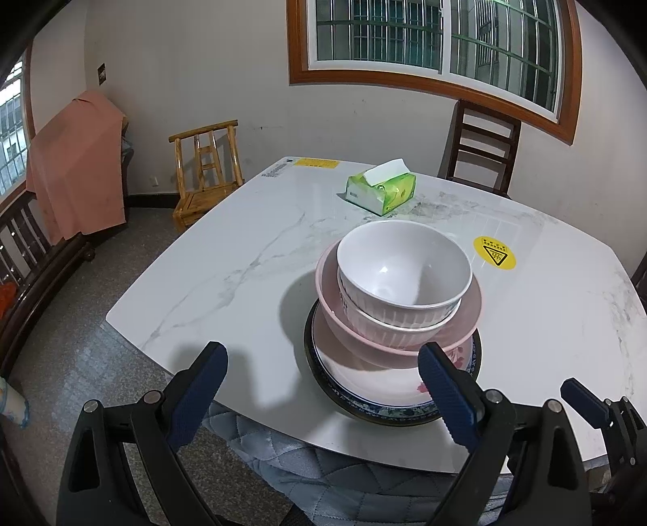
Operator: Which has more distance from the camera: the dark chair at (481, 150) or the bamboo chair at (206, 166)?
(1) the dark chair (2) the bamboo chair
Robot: 2
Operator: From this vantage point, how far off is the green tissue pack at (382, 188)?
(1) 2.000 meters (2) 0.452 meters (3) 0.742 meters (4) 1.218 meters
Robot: 2
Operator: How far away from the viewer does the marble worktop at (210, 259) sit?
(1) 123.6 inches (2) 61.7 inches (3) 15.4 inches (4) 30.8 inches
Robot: 3
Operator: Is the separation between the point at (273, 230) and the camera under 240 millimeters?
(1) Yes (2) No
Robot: 2
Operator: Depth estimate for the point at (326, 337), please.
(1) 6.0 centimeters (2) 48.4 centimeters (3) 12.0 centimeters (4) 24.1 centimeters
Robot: 4
